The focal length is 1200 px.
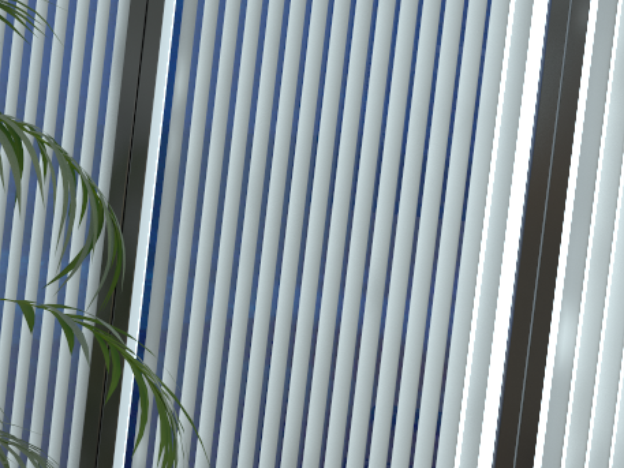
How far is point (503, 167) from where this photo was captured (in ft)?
14.7

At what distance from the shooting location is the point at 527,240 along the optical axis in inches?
171

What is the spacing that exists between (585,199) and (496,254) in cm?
36

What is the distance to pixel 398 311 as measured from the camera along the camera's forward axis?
14.6 feet

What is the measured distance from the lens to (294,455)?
14.6ft

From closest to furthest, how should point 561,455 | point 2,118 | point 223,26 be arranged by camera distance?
1. point 2,118
2. point 561,455
3. point 223,26

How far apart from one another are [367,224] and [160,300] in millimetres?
830

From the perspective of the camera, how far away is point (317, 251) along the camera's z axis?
450 cm

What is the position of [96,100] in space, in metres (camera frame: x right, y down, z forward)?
(-0.83, -0.51, 4.63)

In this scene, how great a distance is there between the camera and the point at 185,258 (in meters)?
4.55

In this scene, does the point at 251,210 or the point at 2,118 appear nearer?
the point at 2,118

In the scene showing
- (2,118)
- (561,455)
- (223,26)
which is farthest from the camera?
(223,26)

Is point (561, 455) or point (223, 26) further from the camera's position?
point (223, 26)

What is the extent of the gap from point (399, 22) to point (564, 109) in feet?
2.27

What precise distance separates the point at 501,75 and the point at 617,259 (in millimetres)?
792

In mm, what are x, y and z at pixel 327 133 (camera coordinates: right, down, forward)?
(52, -371, 4547)

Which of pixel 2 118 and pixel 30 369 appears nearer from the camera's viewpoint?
pixel 2 118

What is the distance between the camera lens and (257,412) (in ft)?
14.6

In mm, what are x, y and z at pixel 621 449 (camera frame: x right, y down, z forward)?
(1107, 775, 4361)

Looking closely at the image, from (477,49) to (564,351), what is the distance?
1.14 m

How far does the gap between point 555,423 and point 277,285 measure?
1.13m

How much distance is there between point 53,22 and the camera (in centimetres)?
473

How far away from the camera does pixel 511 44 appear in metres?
4.53
